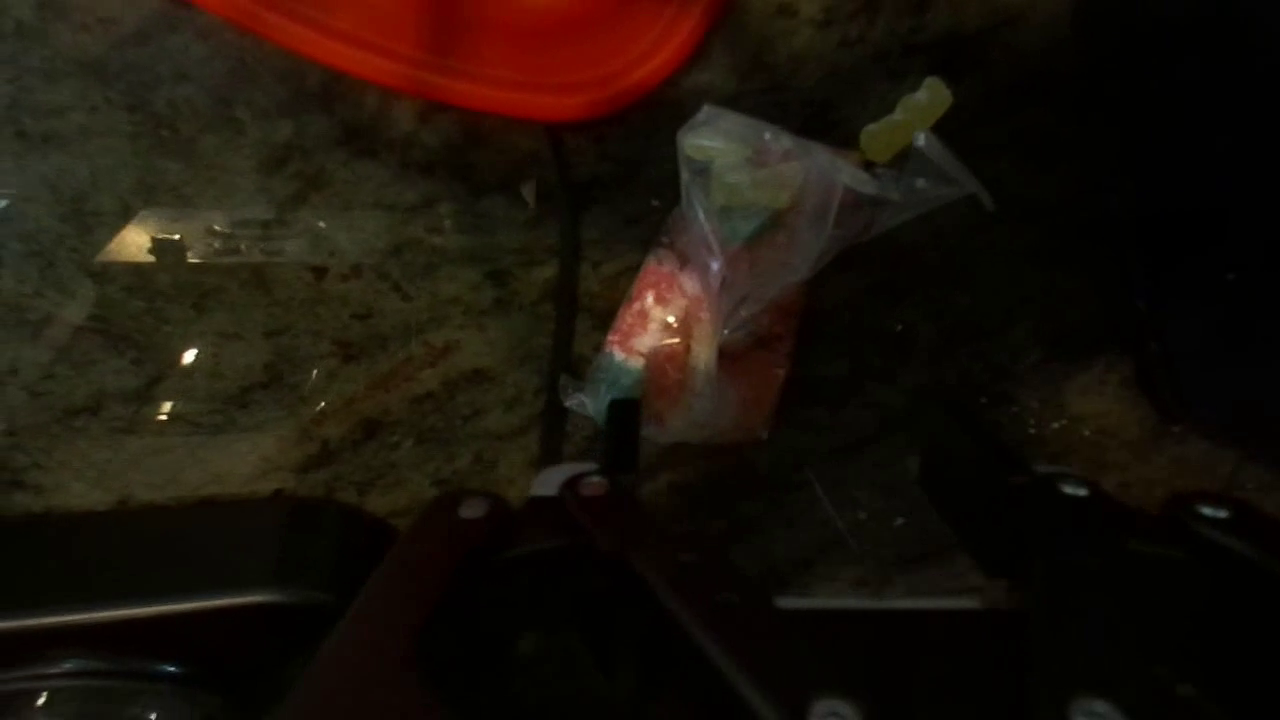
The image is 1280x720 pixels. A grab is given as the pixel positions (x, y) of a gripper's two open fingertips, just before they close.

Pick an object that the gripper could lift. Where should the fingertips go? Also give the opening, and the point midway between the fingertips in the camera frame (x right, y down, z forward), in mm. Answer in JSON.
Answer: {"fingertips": [[610, 262], [815, 302]], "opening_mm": 75, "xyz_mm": [24, -26, 238]}

